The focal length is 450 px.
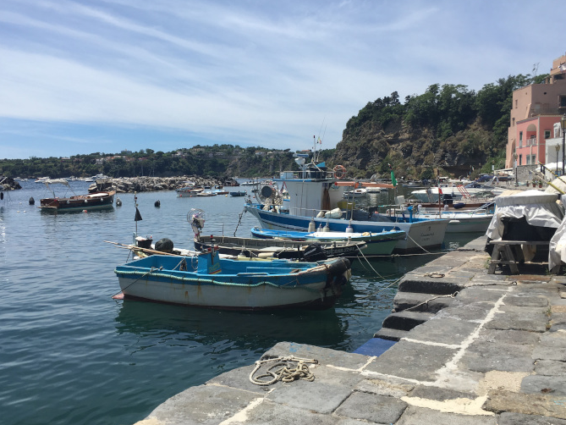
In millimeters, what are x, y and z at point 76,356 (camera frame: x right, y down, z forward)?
(-4586, 3204, 10058)

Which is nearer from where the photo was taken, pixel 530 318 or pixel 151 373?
pixel 530 318

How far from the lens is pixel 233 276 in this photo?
1235 centimetres

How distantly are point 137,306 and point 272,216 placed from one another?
40.1 ft

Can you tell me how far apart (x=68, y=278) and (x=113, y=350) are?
350 inches

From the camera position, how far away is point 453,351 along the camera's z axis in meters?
5.60

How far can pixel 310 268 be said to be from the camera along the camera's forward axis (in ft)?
40.9

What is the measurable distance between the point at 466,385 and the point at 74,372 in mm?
7782

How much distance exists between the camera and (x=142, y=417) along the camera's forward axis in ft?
24.2

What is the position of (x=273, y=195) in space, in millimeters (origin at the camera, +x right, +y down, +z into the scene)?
(-593, -1098, 28761)

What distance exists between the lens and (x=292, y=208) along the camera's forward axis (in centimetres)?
2475

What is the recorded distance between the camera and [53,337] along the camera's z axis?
11317mm

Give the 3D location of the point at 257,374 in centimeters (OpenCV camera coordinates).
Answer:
(-29, 187, 528)

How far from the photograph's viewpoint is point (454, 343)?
19.3ft

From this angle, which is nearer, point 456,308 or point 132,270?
point 456,308

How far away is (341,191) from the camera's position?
2514 cm

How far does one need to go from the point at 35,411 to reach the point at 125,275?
6.24 m

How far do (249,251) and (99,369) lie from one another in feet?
24.0

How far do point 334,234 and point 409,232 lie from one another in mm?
3452

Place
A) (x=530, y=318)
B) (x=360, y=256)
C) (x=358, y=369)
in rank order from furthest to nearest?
(x=360, y=256) > (x=530, y=318) > (x=358, y=369)

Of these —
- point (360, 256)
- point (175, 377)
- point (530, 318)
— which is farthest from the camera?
point (360, 256)

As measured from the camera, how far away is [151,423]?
13.6ft
